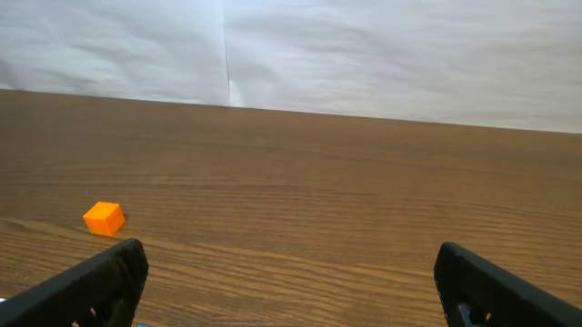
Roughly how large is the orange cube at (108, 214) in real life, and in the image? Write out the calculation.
Physical size ≈ 4.2 cm
Edges: (91, 231), (119, 205)
Size in the image = √((119 - 91)² + (231 - 205)²) = 38 px
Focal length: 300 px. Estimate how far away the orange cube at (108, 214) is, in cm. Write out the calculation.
Distance from the camera = focal length · physical size / size in the image = 300 · 4.2 / 38 = 33.2 cm
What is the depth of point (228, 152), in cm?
49.1
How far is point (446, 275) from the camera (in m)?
0.092
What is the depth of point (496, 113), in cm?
57.9
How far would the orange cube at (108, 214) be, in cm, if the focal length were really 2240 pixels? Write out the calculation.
Distance from the camera = focal length · physical size / size in the image = 2240 · 4.2 / 38 = 247.6 cm
